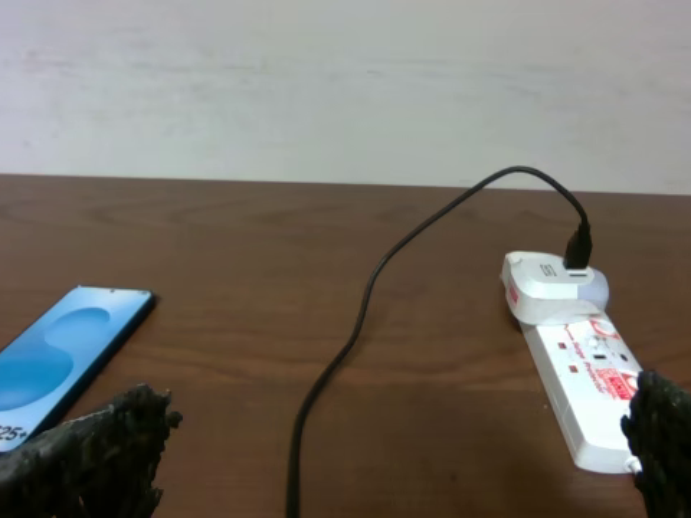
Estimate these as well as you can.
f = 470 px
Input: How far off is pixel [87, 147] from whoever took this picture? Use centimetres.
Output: 62.5 centimetres.
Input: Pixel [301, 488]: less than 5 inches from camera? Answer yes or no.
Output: No.
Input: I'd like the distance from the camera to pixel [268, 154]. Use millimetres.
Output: 610 millimetres.
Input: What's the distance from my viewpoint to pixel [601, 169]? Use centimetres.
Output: 59.0 centimetres.
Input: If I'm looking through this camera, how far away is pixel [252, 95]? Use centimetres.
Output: 57.2 centimetres.
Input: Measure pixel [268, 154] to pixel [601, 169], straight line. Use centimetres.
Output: 43.7 centimetres.
